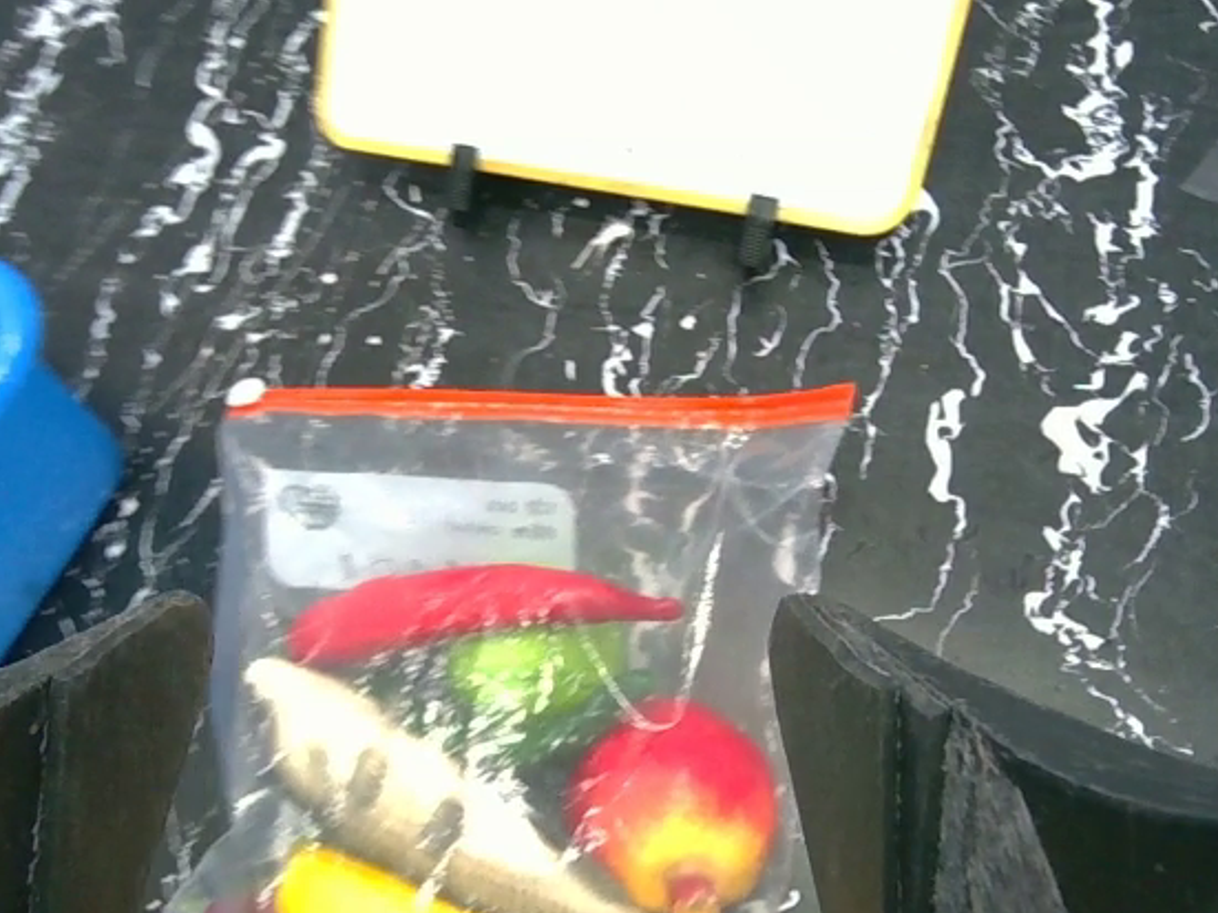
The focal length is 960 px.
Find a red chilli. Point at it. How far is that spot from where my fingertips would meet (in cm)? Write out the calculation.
Where the fingertips would meet: at (487, 611), depth ~ 14.9 cm
Red chilli: at (412, 611), depth ~ 35.5 cm
Forward = object depth - fingertip depth = 35.5 - 14.9 = 20.6 cm
Right of the fingertips ~ -3.9 cm
Down from the fingertips ~ 2.4 cm
Straight-line distance = sqrt(forward**2 + right**2 + down**2) = sqrt(20.6**2 + (-3.9)**2 + 2.4**2) = 21.1 cm
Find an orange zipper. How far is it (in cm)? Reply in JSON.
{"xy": [405, 403], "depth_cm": 41.0}
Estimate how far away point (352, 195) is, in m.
0.52
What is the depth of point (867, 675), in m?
0.11
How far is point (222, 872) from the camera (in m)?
0.36
